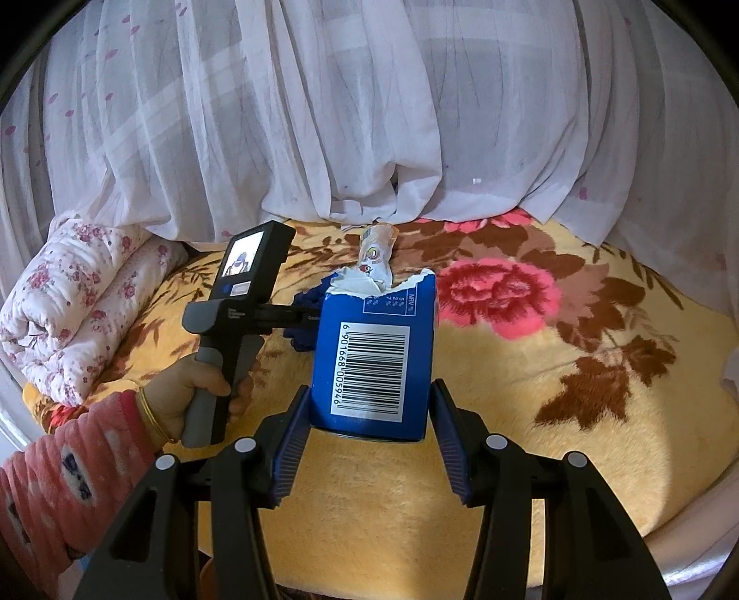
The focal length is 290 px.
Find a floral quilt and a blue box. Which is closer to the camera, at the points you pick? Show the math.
Floral quilt: at (571, 346), depth ~ 26.9 cm
Blue box: at (375, 342), depth ~ 11.0 cm
Comparison: 11.0 < 26.9
Closer to the camera: blue box
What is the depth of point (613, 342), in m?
0.25
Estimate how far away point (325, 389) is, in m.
0.11
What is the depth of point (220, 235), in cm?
62.9
